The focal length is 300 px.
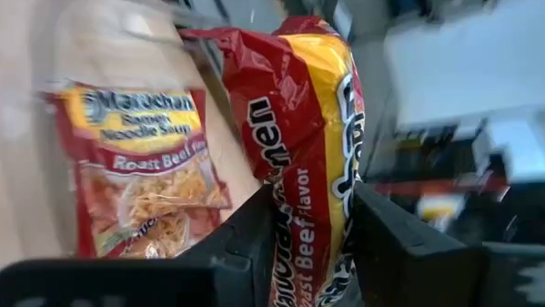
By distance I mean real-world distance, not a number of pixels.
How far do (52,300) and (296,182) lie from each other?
0.054 metres

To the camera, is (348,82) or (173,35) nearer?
(348,82)

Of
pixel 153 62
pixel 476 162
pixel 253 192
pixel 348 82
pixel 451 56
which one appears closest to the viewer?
pixel 348 82

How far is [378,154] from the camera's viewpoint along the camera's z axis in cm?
377.0

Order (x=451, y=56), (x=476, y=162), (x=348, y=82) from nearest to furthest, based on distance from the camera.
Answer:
(x=348, y=82)
(x=476, y=162)
(x=451, y=56)

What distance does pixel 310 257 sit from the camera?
3.41 inches

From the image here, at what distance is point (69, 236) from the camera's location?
0.202 m

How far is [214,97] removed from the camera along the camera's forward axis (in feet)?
1.097

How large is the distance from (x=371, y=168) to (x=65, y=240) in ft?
12.238

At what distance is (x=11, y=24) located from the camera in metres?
0.190

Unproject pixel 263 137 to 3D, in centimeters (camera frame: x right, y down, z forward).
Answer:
(-0.2, -0.4, 7.9)

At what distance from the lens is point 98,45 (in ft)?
0.768

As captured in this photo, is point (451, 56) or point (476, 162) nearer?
point (476, 162)

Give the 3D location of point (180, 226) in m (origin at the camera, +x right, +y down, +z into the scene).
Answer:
(-0.069, 0.055, 0.224)

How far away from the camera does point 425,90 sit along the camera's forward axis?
3735 mm

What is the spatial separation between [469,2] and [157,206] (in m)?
3.979

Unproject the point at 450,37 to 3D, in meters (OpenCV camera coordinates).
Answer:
(2.076, -1.344, 3.373)

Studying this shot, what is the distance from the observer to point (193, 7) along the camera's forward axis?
314 millimetres

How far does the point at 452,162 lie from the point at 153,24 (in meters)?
2.214

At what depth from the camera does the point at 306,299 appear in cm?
9.5

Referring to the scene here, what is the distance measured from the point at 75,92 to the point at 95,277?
0.661 ft

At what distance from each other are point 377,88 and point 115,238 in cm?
427.5

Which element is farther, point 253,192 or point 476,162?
point 476,162
